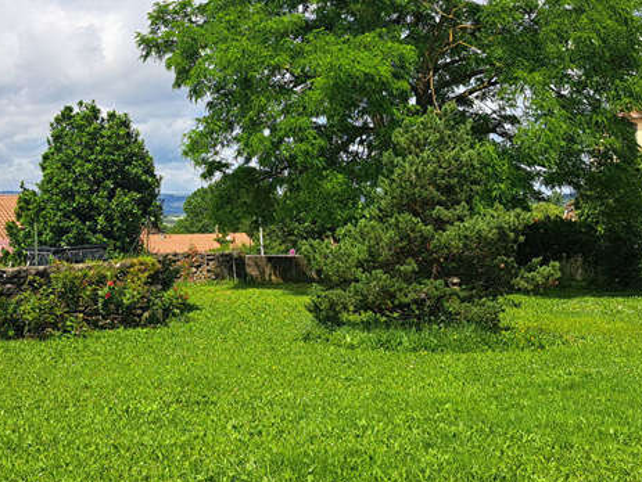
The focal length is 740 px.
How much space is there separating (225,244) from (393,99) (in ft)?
91.7

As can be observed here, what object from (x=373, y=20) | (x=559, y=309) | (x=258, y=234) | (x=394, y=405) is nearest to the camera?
(x=394, y=405)

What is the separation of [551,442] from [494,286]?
6.43m

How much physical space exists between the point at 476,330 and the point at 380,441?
596 centimetres

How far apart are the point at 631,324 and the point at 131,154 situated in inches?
1421

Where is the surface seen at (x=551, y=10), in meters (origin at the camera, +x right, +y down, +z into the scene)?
(5.93, -6.20, 21.52)

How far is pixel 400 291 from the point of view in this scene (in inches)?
491

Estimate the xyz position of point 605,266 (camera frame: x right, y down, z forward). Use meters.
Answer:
(8.26, 0.76, 24.70)

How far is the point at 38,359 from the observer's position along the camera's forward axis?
10.7m

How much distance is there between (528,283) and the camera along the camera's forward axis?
41.3 feet

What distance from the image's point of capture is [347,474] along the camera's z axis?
5804 millimetres

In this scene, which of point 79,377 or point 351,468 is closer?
point 351,468

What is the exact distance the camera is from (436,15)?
2364cm

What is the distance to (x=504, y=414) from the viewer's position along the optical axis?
7.75m

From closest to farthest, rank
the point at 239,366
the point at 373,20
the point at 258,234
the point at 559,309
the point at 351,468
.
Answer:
the point at 351,468 → the point at 239,366 → the point at 559,309 → the point at 373,20 → the point at 258,234

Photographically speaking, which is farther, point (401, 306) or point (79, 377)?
point (401, 306)

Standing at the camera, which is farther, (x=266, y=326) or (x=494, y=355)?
(x=266, y=326)

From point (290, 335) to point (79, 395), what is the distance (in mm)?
5364

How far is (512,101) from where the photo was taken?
22.5m

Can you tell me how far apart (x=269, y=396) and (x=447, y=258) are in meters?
5.28

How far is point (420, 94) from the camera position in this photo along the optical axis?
953 inches

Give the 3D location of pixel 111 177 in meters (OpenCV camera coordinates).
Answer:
(-13.28, -4.03, 45.29)

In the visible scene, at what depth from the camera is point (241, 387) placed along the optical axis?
8.93 meters
